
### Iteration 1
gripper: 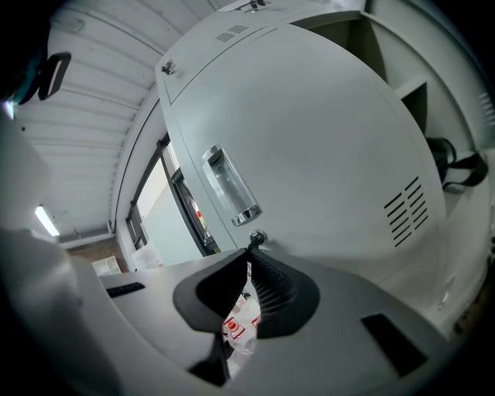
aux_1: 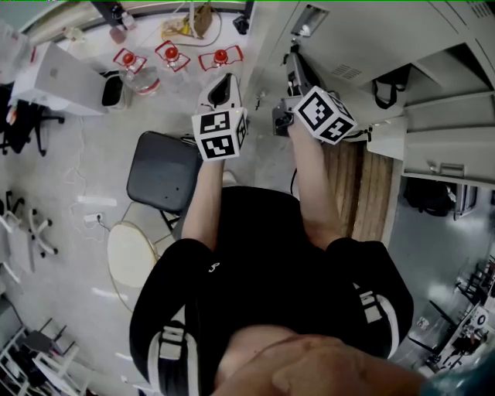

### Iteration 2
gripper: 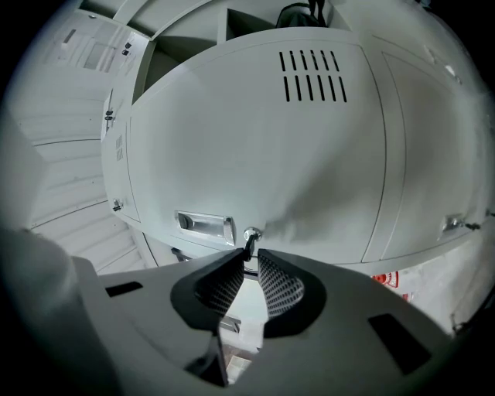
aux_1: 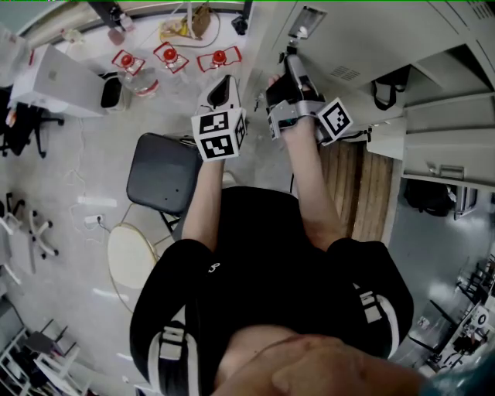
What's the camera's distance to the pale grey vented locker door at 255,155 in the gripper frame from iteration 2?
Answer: About 11.3 cm.
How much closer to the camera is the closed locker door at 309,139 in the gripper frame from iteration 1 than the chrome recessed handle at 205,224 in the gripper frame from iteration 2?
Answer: 4.7 cm.
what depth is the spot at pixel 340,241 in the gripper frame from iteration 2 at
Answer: About 10.5 cm.
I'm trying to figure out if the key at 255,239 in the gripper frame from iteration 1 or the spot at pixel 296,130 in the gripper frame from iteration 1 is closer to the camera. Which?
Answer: The spot at pixel 296,130 in the gripper frame from iteration 1.
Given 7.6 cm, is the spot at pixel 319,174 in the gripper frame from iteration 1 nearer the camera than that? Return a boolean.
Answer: False
